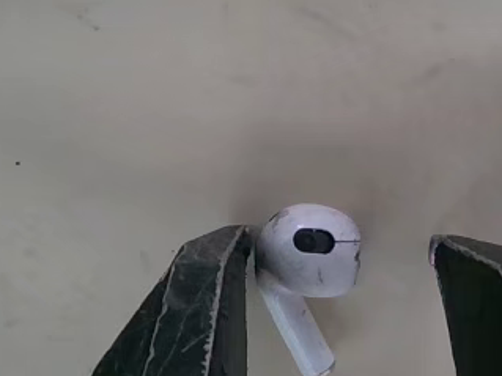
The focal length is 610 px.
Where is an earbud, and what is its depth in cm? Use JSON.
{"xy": [309, 243], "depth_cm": 10.4}
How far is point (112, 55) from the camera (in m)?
0.102
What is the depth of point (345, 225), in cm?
10.5
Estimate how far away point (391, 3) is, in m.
0.104
